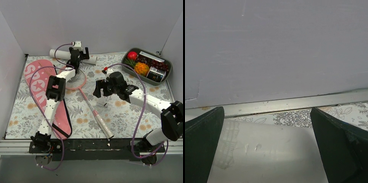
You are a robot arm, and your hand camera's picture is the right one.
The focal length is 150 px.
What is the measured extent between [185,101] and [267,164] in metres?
0.162

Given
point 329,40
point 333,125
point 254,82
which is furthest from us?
point 254,82

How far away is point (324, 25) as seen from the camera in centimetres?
17.0

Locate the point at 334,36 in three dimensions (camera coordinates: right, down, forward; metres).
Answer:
(0.071, -0.067, 0.186)

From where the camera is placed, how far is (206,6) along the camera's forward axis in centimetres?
12.7

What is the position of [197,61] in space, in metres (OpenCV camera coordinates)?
(-0.092, -0.035, 0.169)

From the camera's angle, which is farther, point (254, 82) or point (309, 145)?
point (254, 82)

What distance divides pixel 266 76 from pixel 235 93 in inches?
2.21

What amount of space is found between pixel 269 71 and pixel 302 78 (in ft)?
0.192

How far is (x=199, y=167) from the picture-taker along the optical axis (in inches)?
3.78

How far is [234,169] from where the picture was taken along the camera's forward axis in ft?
0.412

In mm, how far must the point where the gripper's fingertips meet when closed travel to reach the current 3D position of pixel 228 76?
85

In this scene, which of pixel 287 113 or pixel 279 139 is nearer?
pixel 279 139

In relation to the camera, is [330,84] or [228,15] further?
[330,84]

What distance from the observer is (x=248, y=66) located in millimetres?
193

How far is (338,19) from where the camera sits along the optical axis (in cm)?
16.8

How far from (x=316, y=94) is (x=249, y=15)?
189mm

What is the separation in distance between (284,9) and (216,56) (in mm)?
90

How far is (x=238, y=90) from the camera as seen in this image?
0.737 feet

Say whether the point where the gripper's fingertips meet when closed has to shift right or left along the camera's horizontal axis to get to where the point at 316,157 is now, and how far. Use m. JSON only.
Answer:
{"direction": "right", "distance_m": 0.046}

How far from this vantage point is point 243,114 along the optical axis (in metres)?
0.235

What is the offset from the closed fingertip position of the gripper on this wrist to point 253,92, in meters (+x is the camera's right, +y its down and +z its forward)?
(-0.027, -0.018, 0.087)

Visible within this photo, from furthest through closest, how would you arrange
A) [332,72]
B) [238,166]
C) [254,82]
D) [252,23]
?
[332,72]
[254,82]
[252,23]
[238,166]

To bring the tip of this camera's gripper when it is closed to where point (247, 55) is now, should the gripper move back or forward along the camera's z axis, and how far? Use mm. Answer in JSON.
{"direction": "forward", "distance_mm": 31}

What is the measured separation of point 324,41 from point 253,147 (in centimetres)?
14.9

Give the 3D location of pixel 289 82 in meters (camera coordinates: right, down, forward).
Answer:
(0.021, -0.014, 0.238)

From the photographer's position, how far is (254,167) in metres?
0.127
